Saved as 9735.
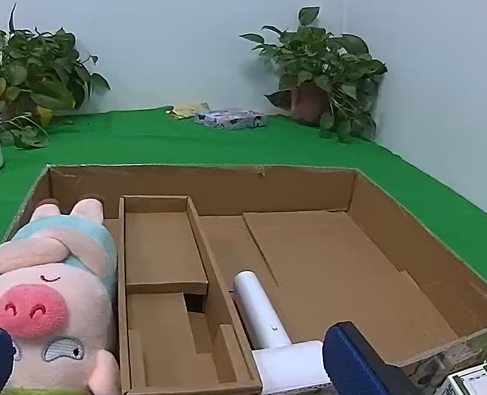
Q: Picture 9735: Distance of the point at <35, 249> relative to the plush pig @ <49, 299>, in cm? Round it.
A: 6
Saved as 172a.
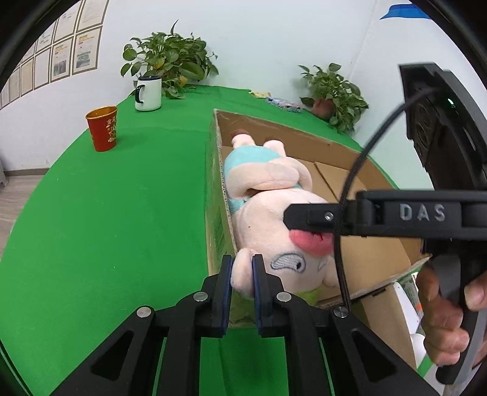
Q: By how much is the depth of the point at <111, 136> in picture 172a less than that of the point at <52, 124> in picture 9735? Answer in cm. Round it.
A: 72
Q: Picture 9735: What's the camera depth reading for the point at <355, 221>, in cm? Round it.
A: 55
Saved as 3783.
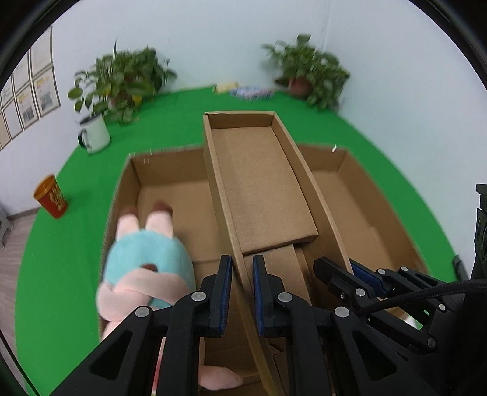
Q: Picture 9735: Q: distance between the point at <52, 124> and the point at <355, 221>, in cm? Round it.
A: 92
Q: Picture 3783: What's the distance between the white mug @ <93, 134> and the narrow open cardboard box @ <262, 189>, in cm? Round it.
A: 55
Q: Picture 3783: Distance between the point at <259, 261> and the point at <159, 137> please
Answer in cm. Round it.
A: 51
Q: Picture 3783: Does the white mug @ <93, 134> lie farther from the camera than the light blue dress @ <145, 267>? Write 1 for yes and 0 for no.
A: 1
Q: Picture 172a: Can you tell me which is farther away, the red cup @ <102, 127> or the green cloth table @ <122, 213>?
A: red cup
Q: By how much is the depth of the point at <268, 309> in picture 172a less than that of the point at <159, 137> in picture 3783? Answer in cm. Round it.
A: 41
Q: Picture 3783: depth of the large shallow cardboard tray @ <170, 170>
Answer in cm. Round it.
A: 32
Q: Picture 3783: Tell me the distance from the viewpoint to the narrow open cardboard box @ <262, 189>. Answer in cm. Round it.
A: 17
